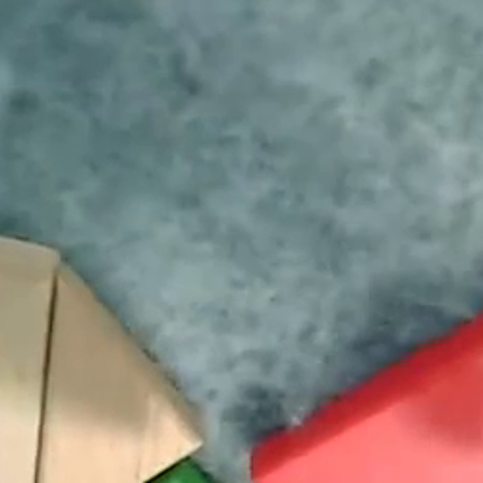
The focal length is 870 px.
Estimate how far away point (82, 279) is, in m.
0.129
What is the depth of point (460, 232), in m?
0.124
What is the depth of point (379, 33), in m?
0.111
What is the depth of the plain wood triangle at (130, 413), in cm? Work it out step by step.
True size ≈ 2.2 cm
Opposite edges: (45, 406), (193, 419)
Apparent size = √((193 - 45)² + (419 - 406)²) = 149 px
Distance = focal length × true size / apparent size = 870 × 2.2 / 149 = 12.8 cm
